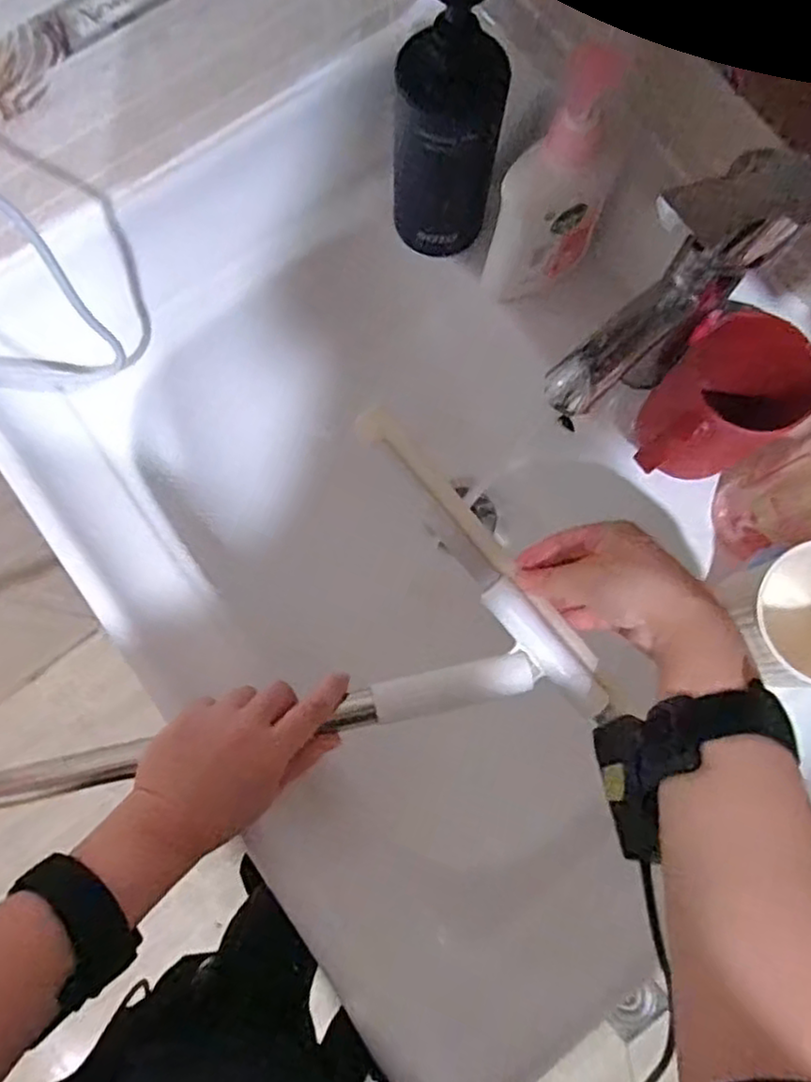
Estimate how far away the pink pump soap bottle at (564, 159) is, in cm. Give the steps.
Edge pixels: (610, 45), (509, 301)
True size ≈ 16.9 cm
Apparent size = sqrt((610 - 509)^2 + (301 - 45)^2) = 275 px
Focal length ≈ 700 px
Distance from the camera = focal length * true size / apparent size = 700 * 16.9 / 275 = 43.0 cm
